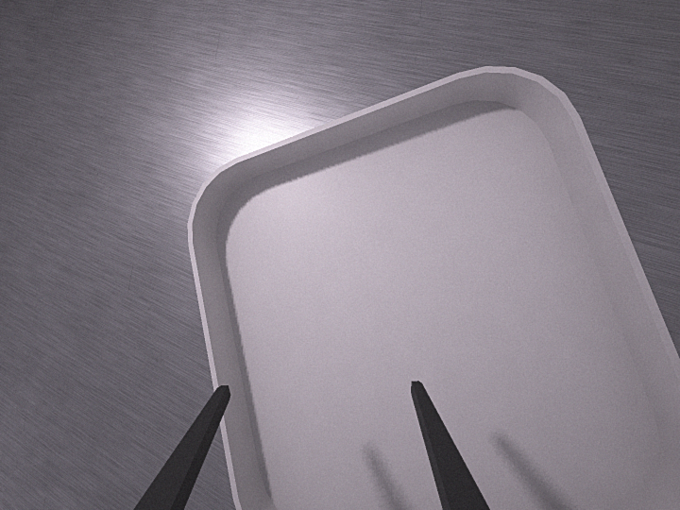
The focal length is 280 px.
the tray at pixel x=443, y=292 distance to camera - 16cm.
the spot at pixel x=249, y=502 z-depth - 16cm.
depth reading for the spot at pixel x=407, y=363 - 16cm.
the spot at pixel x=190, y=6 distance to camera - 22cm.
lens-to-spot at pixel x=236, y=137 distance - 20cm.
